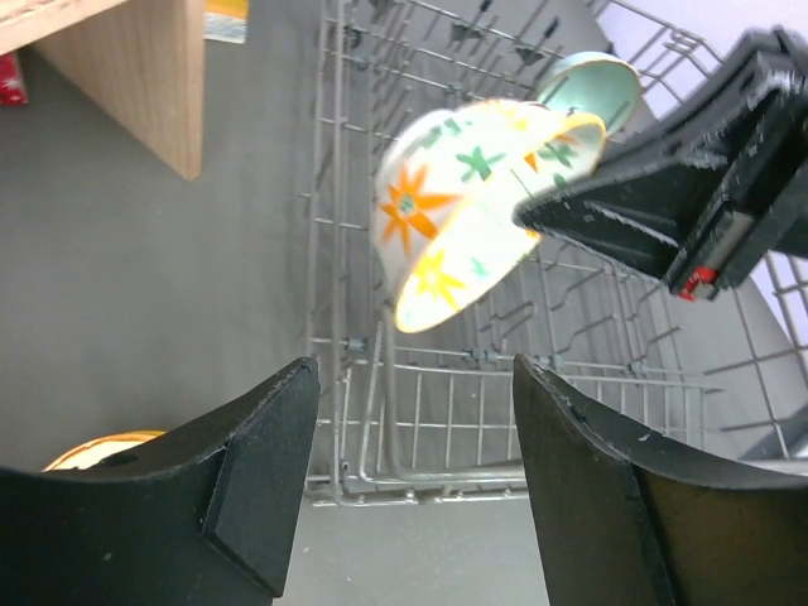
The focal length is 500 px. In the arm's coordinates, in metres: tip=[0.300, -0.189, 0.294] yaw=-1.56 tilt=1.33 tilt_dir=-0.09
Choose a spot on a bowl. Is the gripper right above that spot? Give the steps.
Bowl: at (424, 221)
Where the gripper would land: (283, 469)
Error right in the picture ≈ 0.004 m
Error up in the picture ≈ 0.053 m
Picture right, in the arm's axes = (cos(yaw), sin(yaw)) = (cos(-1.56), sin(-1.56)) = (0.011, -1.000)
Picture up, in the arm's axes = (-sin(yaw), cos(yaw)) = (1.000, 0.011)
Move = error right · picture right + error up · picture up = 0.004 · (0.011, -1.000) + 0.053 · (1.000, 0.011) = (0.053, -0.003) m
Target = tip + move = (0.300, -0.189) + (0.053, -0.003) = (0.353, -0.192) m
Length of the move = √(0.053² + (-0.003)²) = 0.053 m
Lined up (within 0.02 m)? 0.053 ≥ 0.02, so no
